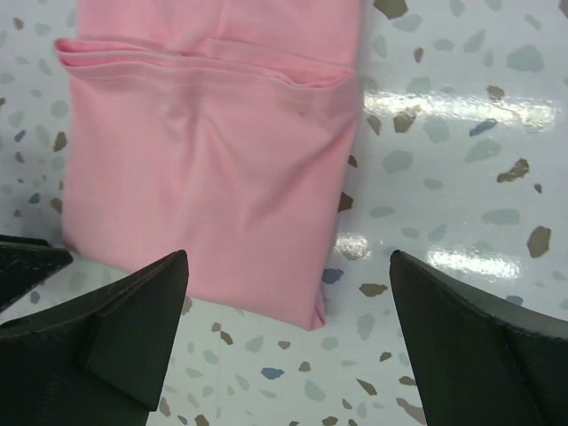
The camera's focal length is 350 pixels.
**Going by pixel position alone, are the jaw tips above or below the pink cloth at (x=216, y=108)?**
Below.

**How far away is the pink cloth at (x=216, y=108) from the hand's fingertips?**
0.134 m.

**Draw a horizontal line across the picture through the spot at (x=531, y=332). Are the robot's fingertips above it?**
Yes.

